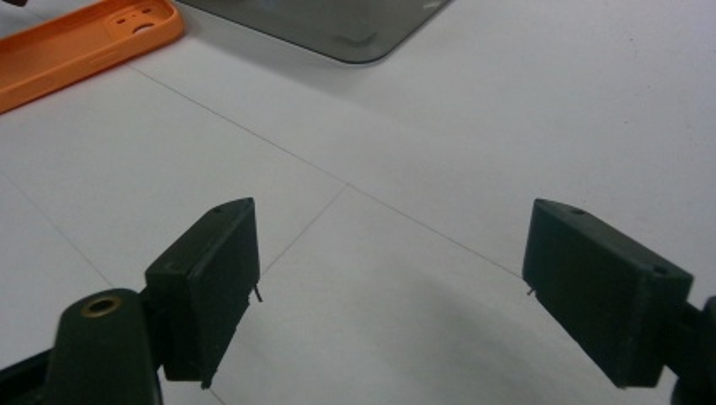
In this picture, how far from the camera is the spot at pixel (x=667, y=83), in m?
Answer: ~0.188 metres
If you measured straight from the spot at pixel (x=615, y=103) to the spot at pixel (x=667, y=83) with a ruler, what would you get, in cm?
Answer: ~3.3 centimetres
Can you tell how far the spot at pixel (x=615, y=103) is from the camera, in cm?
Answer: ~18.3 centimetres
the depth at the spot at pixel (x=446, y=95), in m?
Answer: ~0.196 metres
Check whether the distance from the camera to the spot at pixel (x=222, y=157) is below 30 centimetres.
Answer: Yes
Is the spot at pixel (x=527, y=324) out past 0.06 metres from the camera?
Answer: Yes
